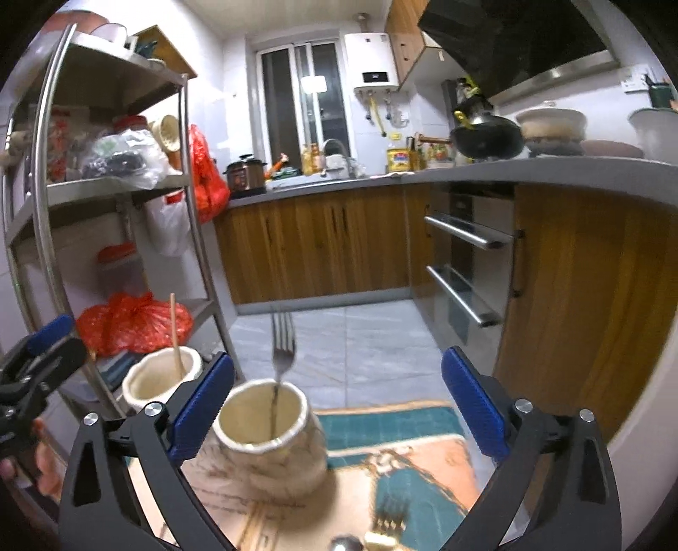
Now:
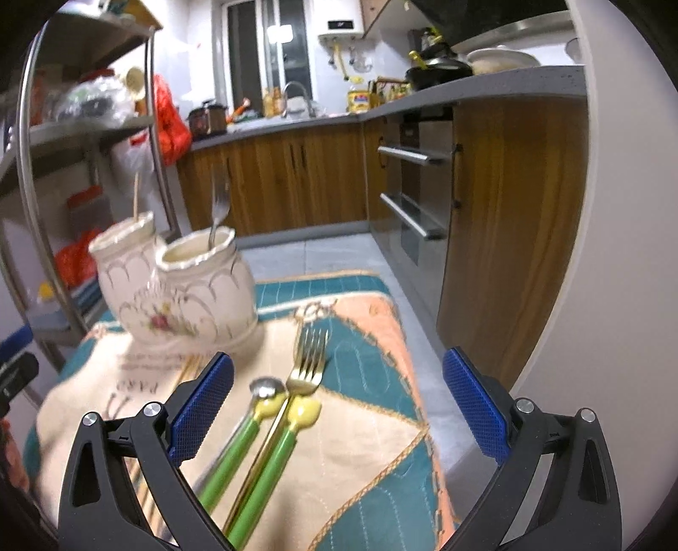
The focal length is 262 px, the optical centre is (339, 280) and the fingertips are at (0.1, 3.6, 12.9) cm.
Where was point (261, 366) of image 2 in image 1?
[336, 522]
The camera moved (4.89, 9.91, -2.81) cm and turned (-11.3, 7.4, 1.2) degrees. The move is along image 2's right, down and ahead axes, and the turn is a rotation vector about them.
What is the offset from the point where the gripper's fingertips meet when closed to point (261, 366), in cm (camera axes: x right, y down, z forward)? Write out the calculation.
Match in image 1: (336, 522)
Lens distortion: too large to triangulate
Depth by eye ≈ 21.5 cm
Right of the camera ≈ -6.9 cm
Down from the camera ≈ 7.7 cm
Offset = (right, down, depth) − fingertips = (-6.9, 7.7, 21.5) − (0.1, 3.6, 12.9) = (-7.0, 4.1, 8.6) cm
If I closed now, would that point be between the fingertips? no
